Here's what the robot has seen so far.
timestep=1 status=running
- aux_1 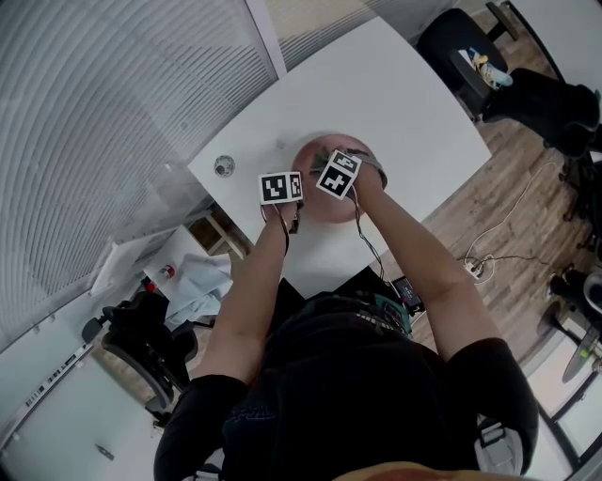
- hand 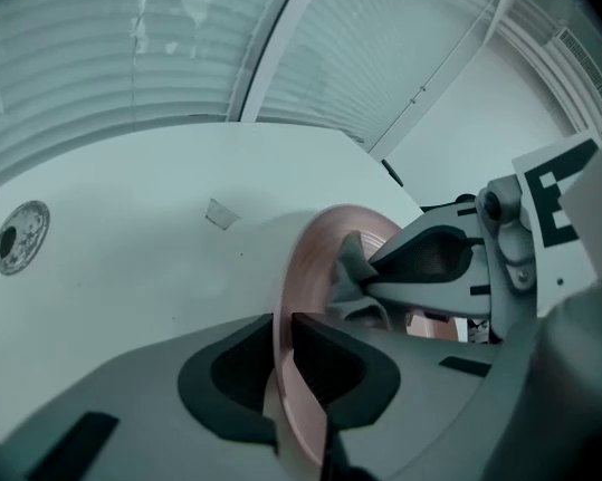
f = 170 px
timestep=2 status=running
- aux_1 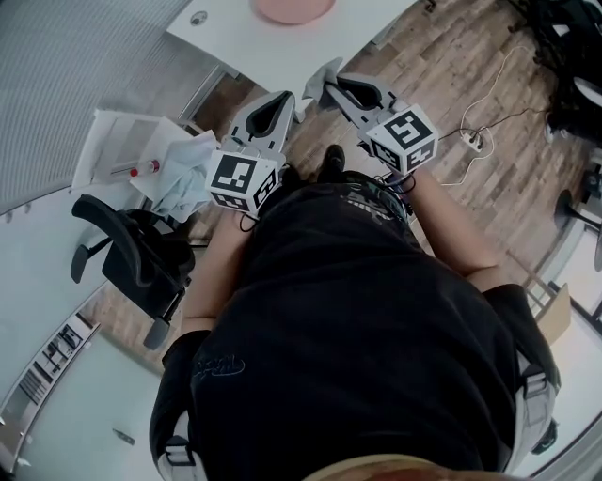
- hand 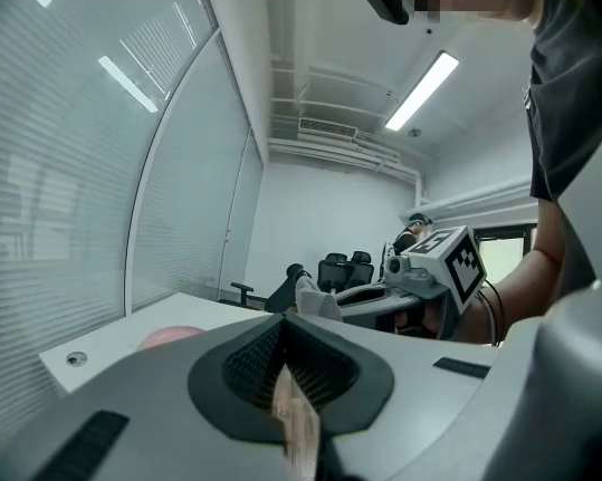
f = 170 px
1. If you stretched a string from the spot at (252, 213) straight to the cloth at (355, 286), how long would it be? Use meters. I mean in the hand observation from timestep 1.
0.114 m
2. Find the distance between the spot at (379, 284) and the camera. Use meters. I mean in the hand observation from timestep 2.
0.203 m
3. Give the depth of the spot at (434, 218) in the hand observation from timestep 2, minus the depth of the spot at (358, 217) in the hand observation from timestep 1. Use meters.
2.235 m
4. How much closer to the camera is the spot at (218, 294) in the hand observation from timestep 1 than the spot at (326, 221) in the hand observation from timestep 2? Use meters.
2.618 m
